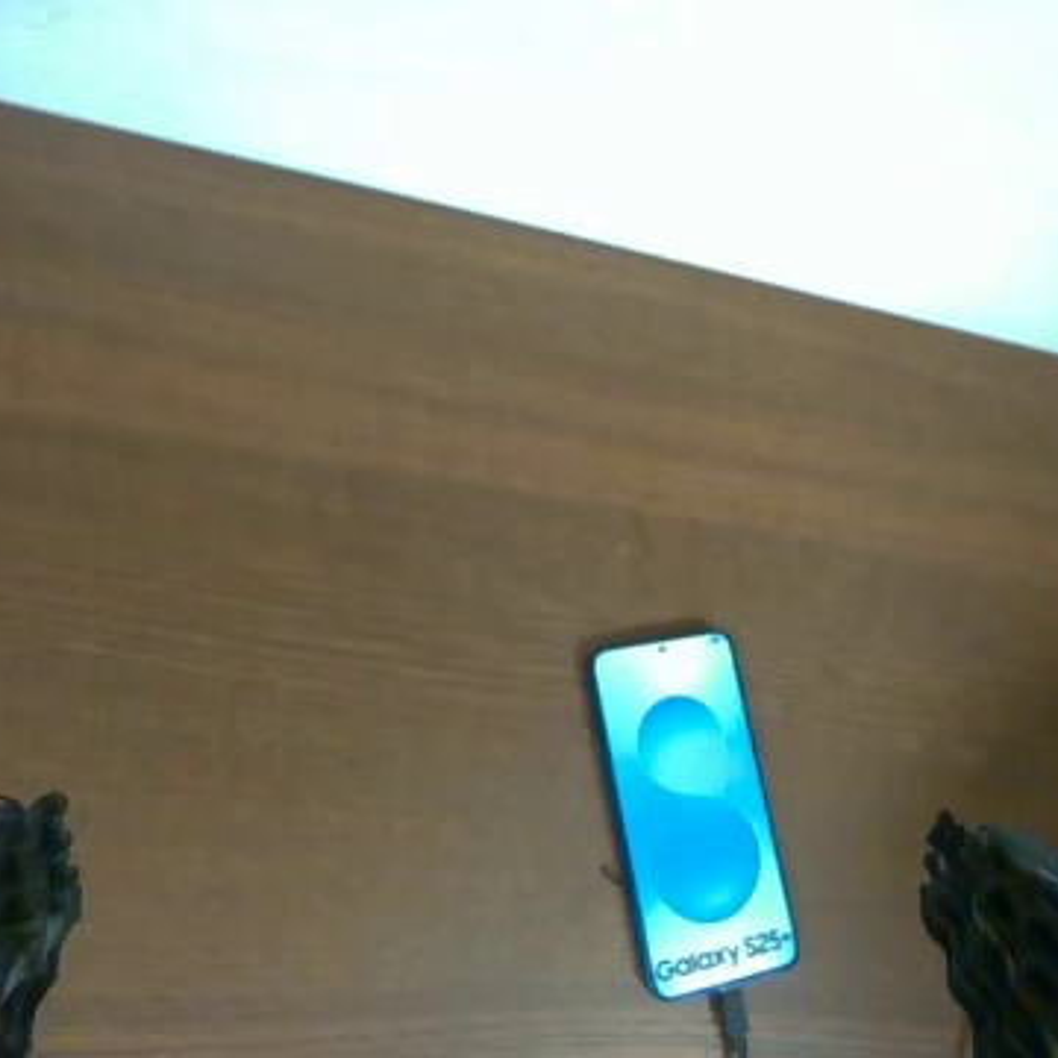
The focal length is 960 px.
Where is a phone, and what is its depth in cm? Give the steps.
Position in the image: (709, 897)
Opposite edges: (661, 640), (726, 987)
Size in the image = √((726 - 661)² + (987 - 640)²) = 353 px
Actual size ≈ 15.9 cm
Depth = focal length × actual size / size in the image = 960 × 15.9 / 353 = 43.2 cm
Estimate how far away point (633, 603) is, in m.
0.473
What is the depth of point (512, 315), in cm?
49.5
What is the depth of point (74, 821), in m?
0.380
